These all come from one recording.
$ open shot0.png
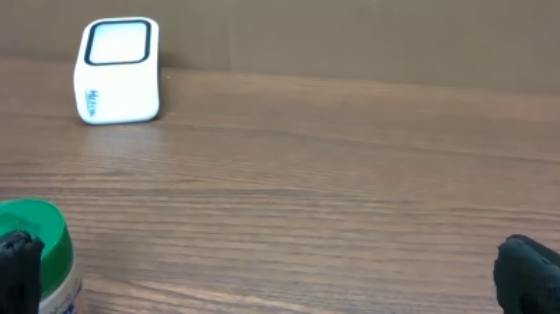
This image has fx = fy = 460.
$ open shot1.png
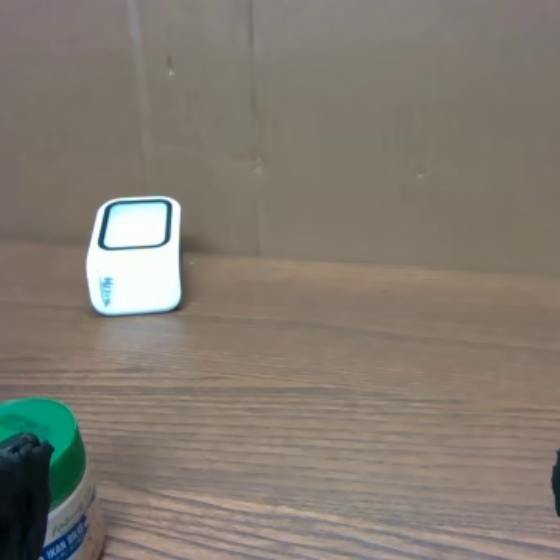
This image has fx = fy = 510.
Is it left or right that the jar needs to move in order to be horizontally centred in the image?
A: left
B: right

B

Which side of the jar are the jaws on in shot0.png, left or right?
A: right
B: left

A

